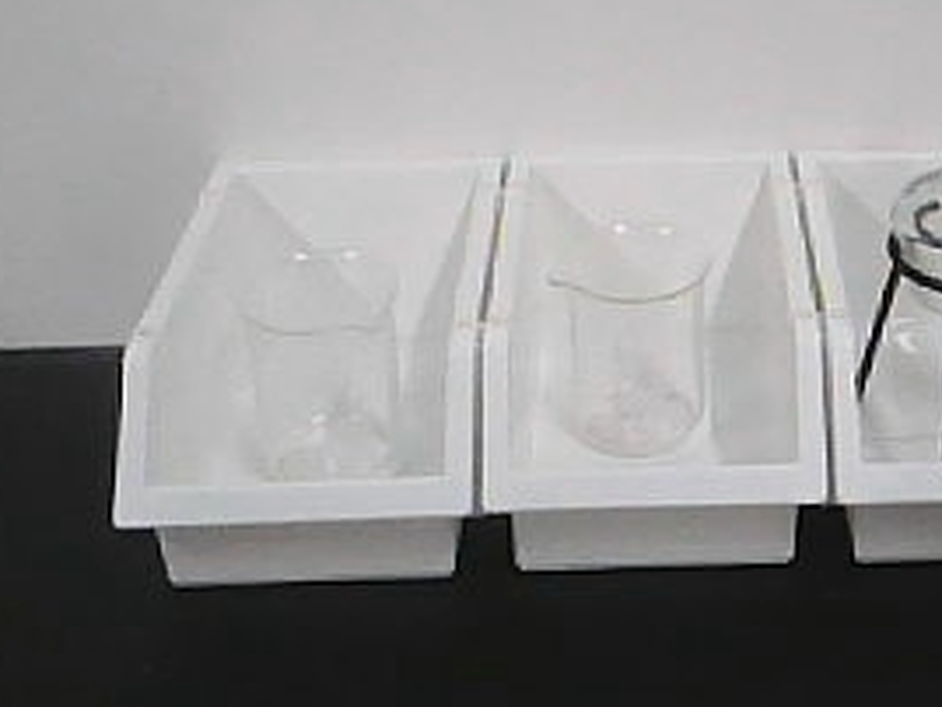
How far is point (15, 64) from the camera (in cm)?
91.8
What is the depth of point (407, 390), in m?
0.920
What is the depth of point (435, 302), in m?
0.966
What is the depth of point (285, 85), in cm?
92.0
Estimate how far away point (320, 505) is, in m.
0.758
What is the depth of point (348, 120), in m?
0.936
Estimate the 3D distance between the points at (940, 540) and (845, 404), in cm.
8.5
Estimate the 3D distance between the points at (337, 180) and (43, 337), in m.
0.206
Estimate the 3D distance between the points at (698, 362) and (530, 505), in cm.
18.9
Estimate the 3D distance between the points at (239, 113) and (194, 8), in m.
0.062
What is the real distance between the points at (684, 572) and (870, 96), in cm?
28.5
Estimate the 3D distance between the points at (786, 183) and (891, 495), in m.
0.221
